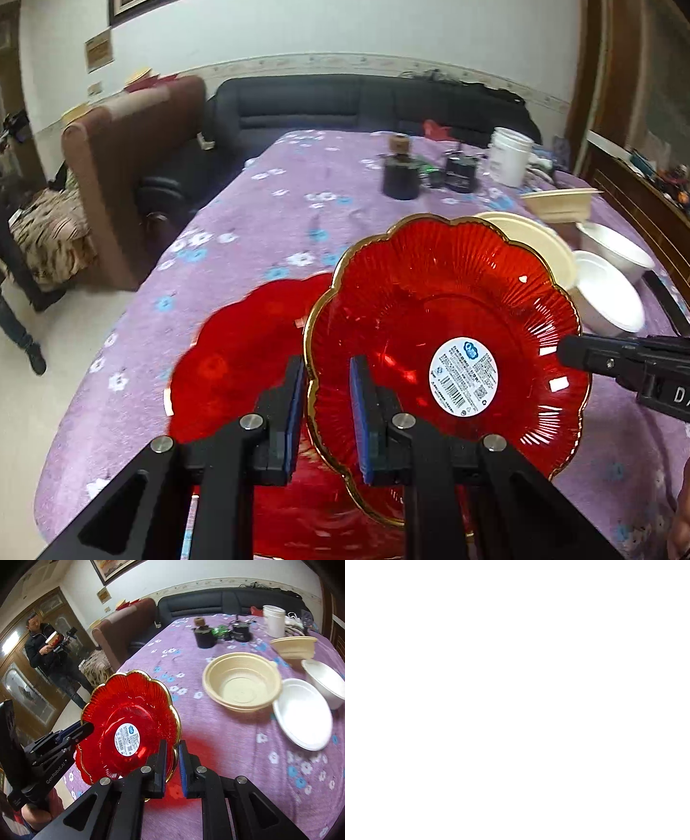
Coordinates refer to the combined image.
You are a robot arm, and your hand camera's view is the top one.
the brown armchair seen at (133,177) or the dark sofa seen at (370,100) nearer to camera the brown armchair
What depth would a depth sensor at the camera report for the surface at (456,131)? approximately 131.6 cm
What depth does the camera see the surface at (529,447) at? approximately 12.0 cm
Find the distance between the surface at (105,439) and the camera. approximately 14.3 cm
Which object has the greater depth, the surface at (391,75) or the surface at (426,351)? the surface at (391,75)
